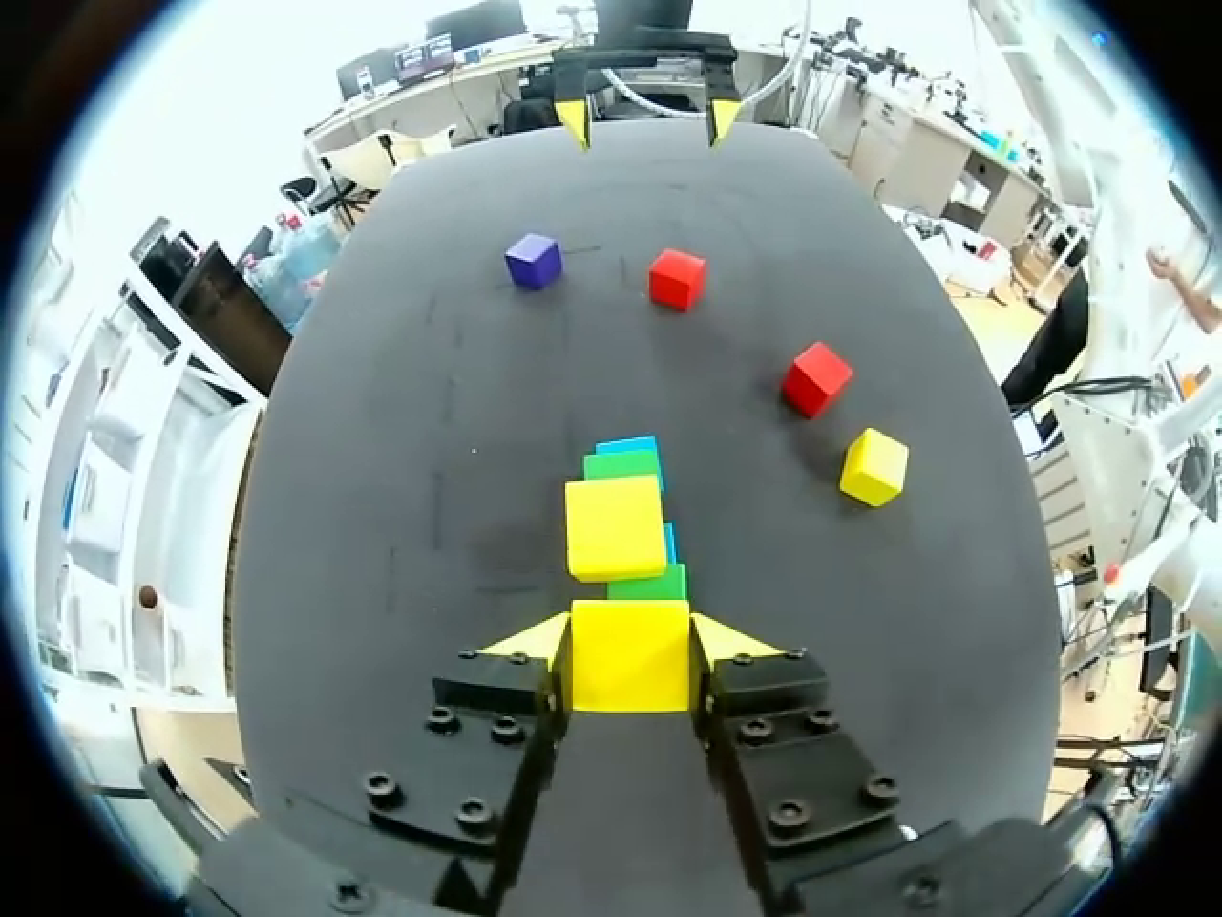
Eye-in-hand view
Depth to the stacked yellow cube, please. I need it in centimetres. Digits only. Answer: 12.8
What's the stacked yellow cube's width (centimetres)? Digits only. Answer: 3.1
